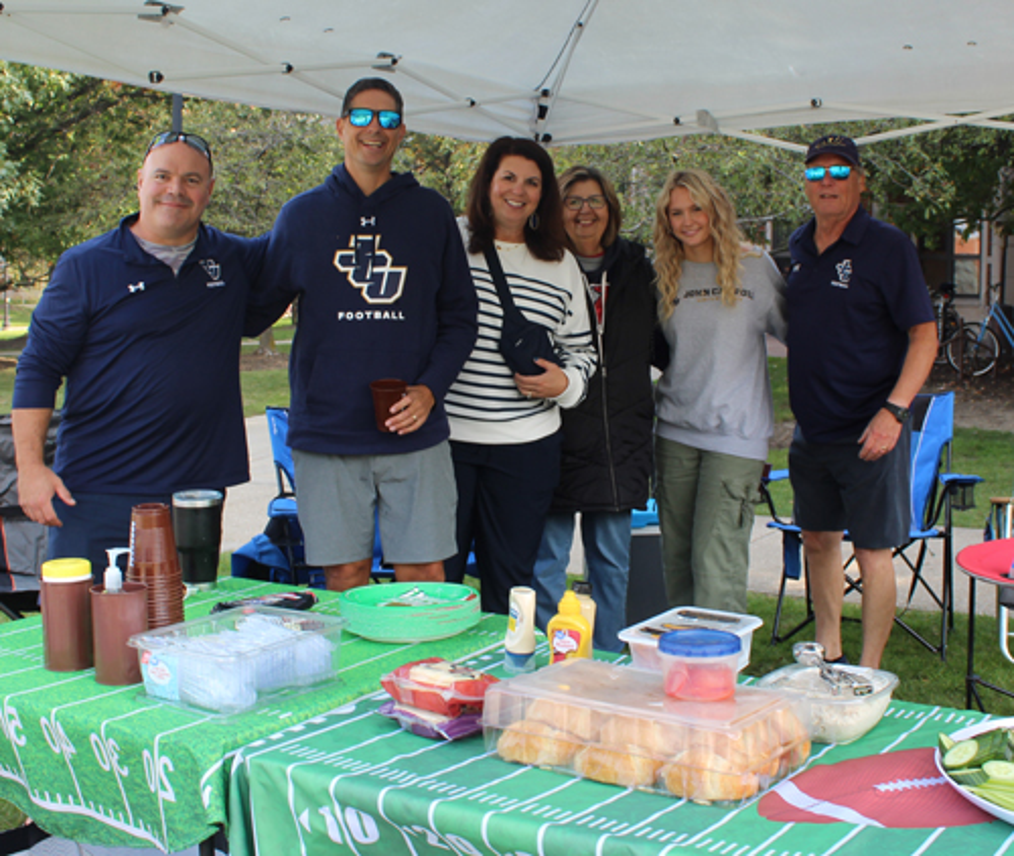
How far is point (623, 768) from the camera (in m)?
1.507
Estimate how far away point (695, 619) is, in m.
1.905
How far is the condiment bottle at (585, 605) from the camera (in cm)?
197.2
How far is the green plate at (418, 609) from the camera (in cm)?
222.9
